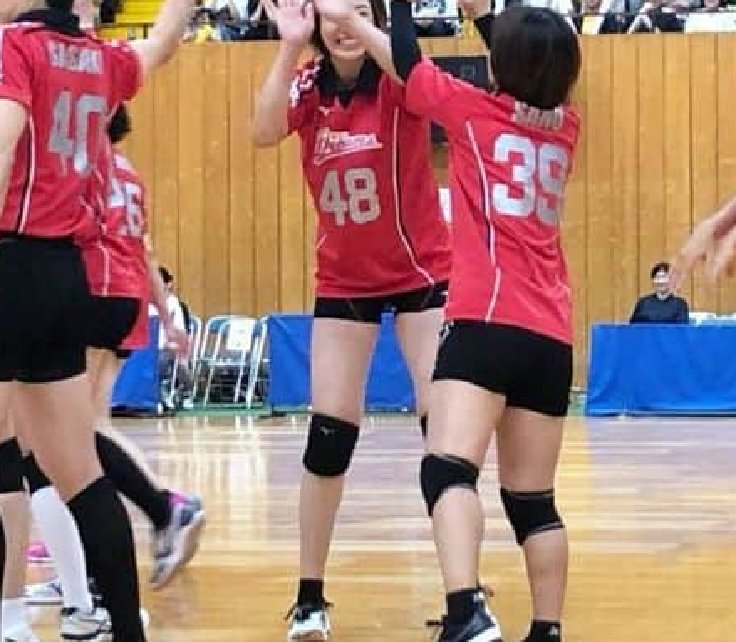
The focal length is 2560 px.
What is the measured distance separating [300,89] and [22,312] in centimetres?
167

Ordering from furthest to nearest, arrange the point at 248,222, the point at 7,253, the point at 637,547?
the point at 248,222 → the point at 637,547 → the point at 7,253

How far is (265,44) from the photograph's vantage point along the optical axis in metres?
25.1

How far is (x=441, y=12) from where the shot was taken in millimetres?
24665

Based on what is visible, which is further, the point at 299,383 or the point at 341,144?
the point at 299,383

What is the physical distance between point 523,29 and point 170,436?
1245 cm

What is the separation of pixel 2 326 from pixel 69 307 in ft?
0.57

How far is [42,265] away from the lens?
239 inches

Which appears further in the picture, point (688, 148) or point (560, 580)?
point (688, 148)

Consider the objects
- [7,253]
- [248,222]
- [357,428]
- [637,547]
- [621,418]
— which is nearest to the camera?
[7,253]

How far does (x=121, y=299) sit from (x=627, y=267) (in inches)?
703

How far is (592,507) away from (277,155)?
1303cm

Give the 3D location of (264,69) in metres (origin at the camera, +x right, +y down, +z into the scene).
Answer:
(-1.00, -2.41, 24.43)

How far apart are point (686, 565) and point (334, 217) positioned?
260 cm

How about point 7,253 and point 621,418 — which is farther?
point 621,418

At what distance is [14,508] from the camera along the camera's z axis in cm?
703

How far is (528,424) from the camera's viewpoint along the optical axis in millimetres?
6628

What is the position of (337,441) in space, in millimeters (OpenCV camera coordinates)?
(-88, 351, 7469)

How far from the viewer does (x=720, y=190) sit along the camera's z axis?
965 inches

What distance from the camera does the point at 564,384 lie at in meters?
6.65

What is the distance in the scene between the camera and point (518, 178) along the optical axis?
6.51 meters

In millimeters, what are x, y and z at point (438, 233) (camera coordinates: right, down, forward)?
(209, -259, 7581)

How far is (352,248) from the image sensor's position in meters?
7.49
